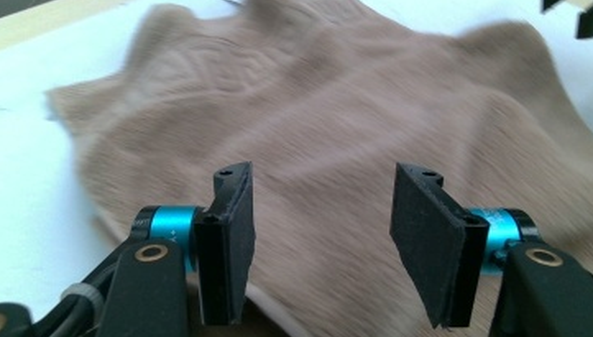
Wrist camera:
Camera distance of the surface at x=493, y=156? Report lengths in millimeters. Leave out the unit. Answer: 241
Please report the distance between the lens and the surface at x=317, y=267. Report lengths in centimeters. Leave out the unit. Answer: 19.4
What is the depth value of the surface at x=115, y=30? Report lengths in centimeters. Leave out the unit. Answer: 31.0
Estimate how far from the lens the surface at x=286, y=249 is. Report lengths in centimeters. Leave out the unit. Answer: 19.8
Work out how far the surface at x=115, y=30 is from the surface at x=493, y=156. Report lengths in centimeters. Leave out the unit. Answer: 32.0
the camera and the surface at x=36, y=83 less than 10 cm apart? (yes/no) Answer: No.
